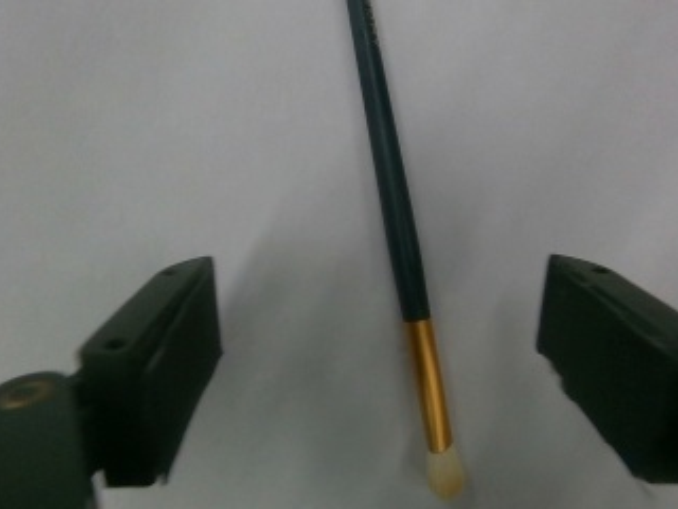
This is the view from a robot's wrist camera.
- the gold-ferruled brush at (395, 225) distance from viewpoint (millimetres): 122
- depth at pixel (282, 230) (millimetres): 125
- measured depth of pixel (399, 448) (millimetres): 131
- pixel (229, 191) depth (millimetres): 124
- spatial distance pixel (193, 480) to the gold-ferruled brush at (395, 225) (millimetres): 91
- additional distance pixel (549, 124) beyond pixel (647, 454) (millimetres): 58
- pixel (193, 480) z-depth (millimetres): 129
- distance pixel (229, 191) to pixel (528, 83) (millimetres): 87
